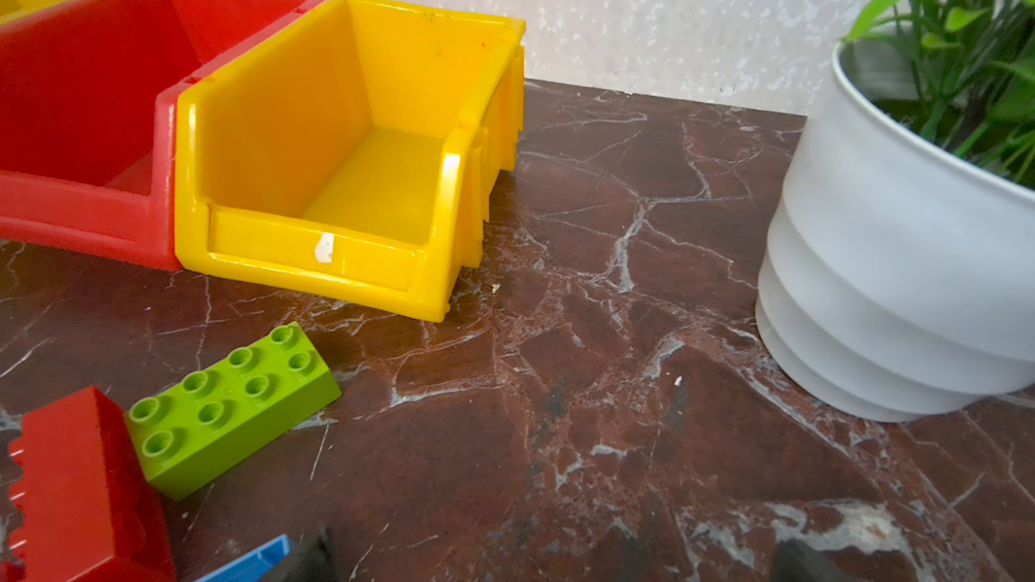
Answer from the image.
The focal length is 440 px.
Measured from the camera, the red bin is 198 mm away.
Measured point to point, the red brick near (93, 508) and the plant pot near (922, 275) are 261 mm apart.
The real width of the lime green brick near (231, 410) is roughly 35 mm.
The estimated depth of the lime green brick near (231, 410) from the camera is 167 mm.
